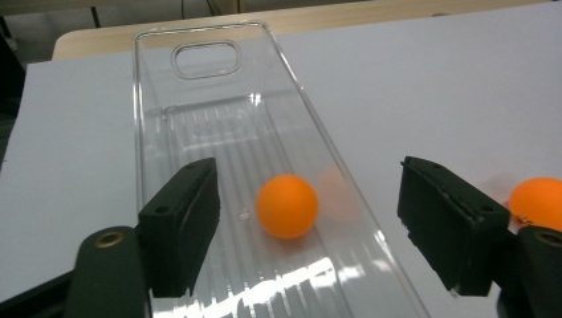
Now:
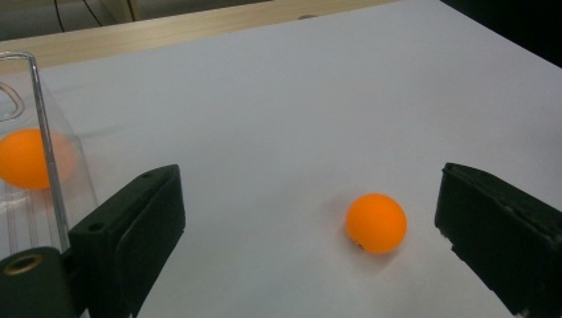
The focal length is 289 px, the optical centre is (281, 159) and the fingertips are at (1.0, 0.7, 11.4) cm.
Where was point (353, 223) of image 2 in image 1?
[520, 201]
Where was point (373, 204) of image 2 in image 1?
[544, 186]
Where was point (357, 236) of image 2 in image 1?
[524, 212]
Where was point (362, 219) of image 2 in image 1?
[531, 198]
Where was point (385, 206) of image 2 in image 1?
[556, 188]
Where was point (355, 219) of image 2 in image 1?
[523, 198]
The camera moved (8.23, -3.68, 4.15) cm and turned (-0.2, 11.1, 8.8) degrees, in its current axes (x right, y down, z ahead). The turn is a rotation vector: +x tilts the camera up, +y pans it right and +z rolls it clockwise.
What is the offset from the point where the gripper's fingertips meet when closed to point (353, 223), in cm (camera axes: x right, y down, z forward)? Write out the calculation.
In image 1: (520, 201)
Lens distortion: small
Corrected for the turn = (520, 201) rotated by (0.2, -11.1, -8.8) degrees = (441, 166)
Parallax in x = 441 − 353 = 88 px
Pixels from centre = 441 − 281 = 160 px
Depth = (focal length × move right − pixels from centre × move ahead) / parallax = (289 × 8.23 − 160 × 4.15) / 88 = (2378.47 − 664) / 88 = 1714.47 / 88 = 19.5 cm
Right of the camera = (x − centre x) × depth / focal length = (353 − 281) × 19.5 / 289 = 4.9 cm
Down from the camera = (y − centre y) × depth / focal length = (223 − 159) × 19.5 / 289 = 4.3 cm
Offset = (right, down, depth) − fingertips = (4.9, 4.3, 19.5) − (1.0, 0.7, 11.4) = (3.9, 3.6, 8.1) cm
Would the fingertips close on that exact spot? no
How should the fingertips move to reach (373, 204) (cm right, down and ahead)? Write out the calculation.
In image 1: (544, 186)
Lens distortion: small
Corrected for the turn = (544, 186) rotated by (0.2, -11.1, -8.8) degrees = (457, 150)
Parallax in x = 457 − 373 = 84 px
Pixels from centre = 457 − 281 = 176 px
Depth = (focal length × move right − pixels from centre × move ahead) / parallax = (289 × 8.23 − 176 × 4.15) / 84 = (2378.47 − 730.4) / 84 = 1648.07 / 84 = 19.6 cm
Right of the camera = (x − centre x) × depth / focal length = (373 − 281) × 19.6 / 289 = 6.2 cm
Down from the camera = (y − centre y) × depth / focal length = (204 − 159) × 19.6 / 289 = 3.1 cm
Offset = (right, down, depth) − fingertips = (6.2, 3.1, 19.6) − (1.0, 0.7, 11.4) = (5.2, 2.4, 8.2) cm
Would the fingertips close on that exact spot? no
